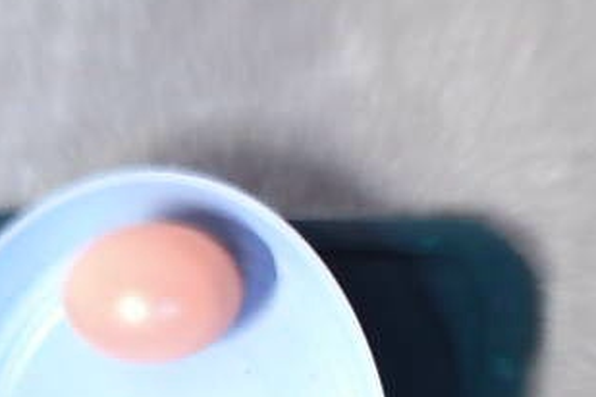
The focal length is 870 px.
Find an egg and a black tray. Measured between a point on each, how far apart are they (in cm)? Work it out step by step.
Egg: pixel (155, 290), depth ≈ 24.4 cm
Black tray: pixel (442, 293), depth ≈ 24.8 cm
Difference in the image plane ≈ 8.1 cm
Depth difference = 24.8 - 24.4 = 0.4 cm
Distance = √(difference in the image plane² + depth difference²) = √(8.1² + 0.4²) = 8.1 cm
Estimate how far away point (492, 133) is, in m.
0.252
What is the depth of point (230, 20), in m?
0.307
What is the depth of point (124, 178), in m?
0.276
